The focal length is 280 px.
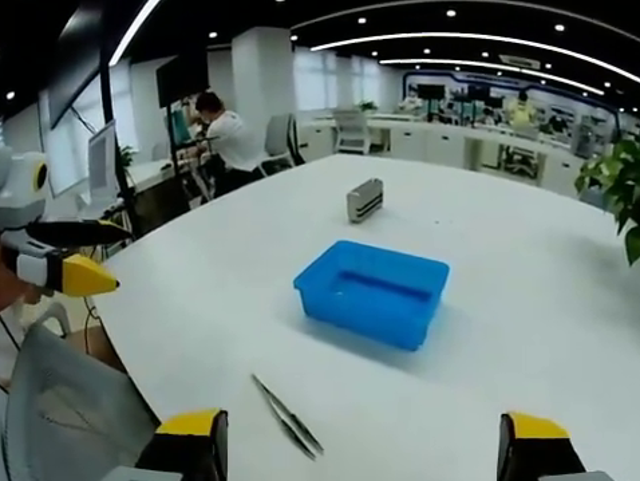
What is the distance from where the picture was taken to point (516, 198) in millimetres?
692

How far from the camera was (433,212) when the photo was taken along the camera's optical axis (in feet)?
2.03

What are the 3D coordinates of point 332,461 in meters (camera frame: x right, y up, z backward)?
(0.004, -0.186, -0.188)

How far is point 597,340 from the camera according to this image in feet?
0.74

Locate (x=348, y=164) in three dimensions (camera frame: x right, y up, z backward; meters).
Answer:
(0.107, 0.303, -1.090)

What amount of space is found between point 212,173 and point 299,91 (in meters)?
3.66

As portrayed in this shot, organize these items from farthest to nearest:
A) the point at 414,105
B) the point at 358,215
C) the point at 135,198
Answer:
the point at 414,105, the point at 135,198, the point at 358,215

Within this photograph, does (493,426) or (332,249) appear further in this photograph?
(332,249)

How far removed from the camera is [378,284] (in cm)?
39.6

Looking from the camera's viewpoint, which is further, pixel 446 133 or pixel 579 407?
pixel 446 133

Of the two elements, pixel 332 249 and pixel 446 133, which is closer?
pixel 332 249

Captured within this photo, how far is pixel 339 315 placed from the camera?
323mm

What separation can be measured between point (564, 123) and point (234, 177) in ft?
16.68

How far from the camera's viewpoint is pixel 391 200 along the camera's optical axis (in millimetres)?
705

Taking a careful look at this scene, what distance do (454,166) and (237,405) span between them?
283.4cm

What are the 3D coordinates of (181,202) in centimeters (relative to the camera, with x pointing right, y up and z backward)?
(-129.8, 37.9, -241.6)

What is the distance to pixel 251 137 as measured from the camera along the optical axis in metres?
2.28

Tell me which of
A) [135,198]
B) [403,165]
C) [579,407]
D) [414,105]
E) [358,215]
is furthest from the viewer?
[414,105]

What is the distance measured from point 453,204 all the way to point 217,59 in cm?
539.4

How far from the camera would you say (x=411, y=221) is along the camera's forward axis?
582 millimetres

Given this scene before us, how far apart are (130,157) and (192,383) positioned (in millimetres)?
3329

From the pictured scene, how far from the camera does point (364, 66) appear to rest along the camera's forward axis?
18.956 feet

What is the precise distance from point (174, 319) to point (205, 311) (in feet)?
0.17
